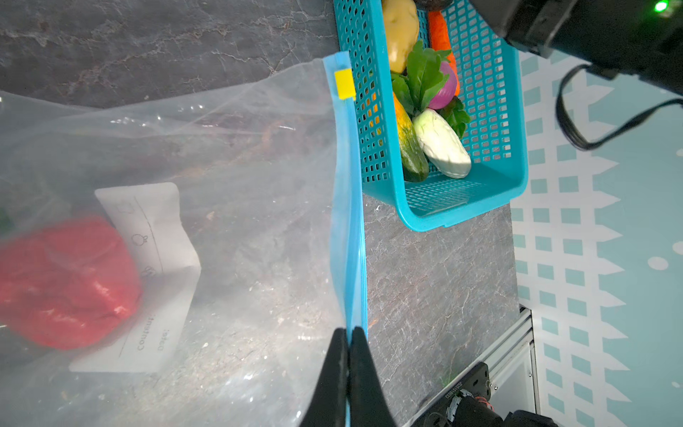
**Question:** Is the point at <458, 346> or the point at <502, 347> the nearer one?
**Answer:** The point at <458, 346>

**Question:** Estimate the real-world distance between the point at <534, 314> and the point at <594, 128>. No need to be exact.
**Answer:** 40 cm

**Question:** which is deeper the point at <594, 128> or the point at <127, 276>
**Answer:** The point at <594, 128>

